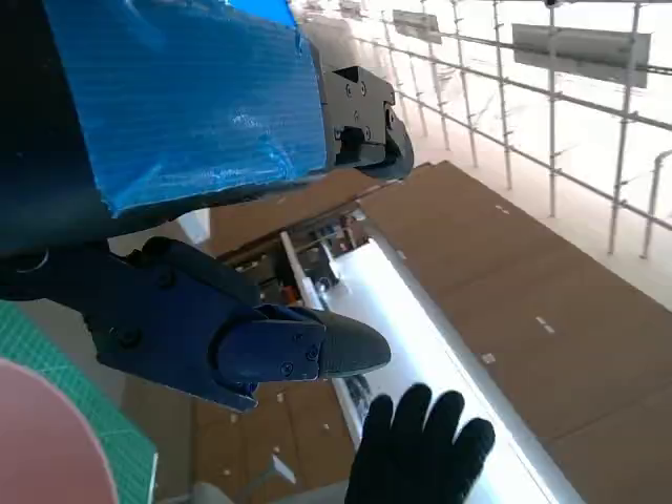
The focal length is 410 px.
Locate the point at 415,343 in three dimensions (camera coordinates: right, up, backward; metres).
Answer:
(0.538, -0.595, -2.751)

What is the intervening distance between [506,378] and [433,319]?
571mm

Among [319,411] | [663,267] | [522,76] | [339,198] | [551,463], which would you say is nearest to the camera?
[551,463]

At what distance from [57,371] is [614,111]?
321.3cm

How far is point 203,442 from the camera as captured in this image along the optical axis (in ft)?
7.042

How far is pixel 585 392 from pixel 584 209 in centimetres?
186.6

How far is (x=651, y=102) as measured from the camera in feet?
7.826

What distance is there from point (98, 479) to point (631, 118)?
124.07 inches

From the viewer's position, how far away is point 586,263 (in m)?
2.348

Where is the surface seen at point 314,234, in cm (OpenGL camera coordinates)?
(-20.6, 20.3, -419.4)

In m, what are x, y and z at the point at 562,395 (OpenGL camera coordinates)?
(1.019, -0.630, -1.829)

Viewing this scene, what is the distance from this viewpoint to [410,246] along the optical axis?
297.8cm

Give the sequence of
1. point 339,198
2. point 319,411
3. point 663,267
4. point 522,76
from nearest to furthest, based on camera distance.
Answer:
point 319,411 < point 663,267 < point 522,76 < point 339,198

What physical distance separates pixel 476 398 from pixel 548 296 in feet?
2.252

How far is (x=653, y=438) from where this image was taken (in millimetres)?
1589

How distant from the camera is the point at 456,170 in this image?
354.8 cm

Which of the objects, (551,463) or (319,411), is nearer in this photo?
(551,463)

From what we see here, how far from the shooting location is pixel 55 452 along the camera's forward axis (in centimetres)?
28.4

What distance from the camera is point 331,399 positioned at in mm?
2161

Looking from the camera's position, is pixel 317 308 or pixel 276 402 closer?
pixel 276 402

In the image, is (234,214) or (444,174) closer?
(444,174)

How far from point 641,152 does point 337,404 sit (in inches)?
96.79

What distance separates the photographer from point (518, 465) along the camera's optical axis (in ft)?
6.478
